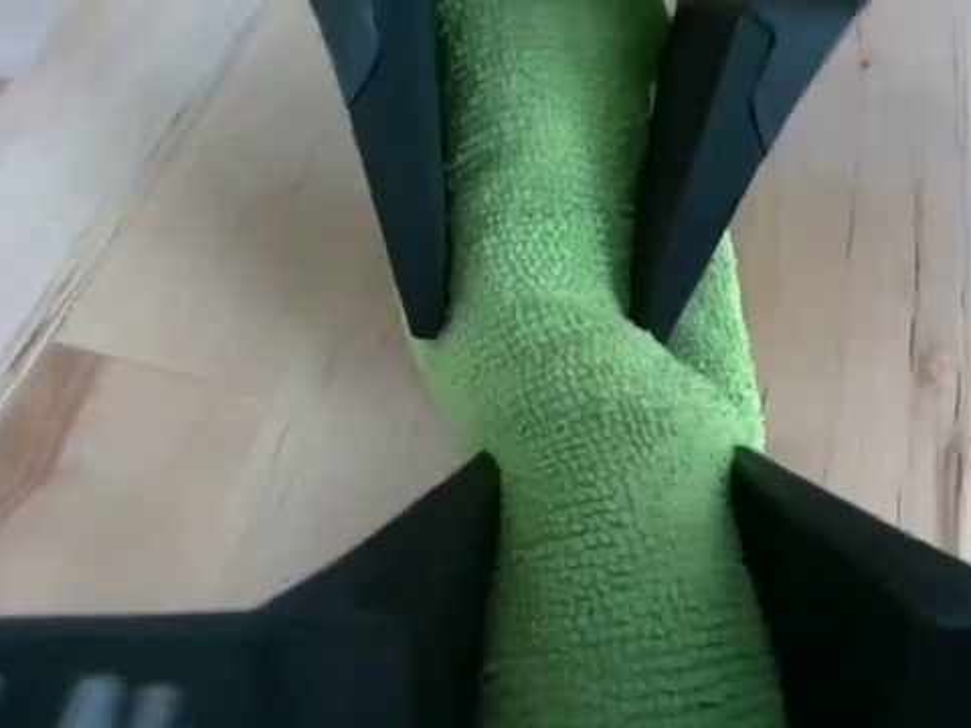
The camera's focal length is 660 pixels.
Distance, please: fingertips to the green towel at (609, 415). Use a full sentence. Measured from the fingertips, the green towel at (609, 415) is 1.7 cm away.
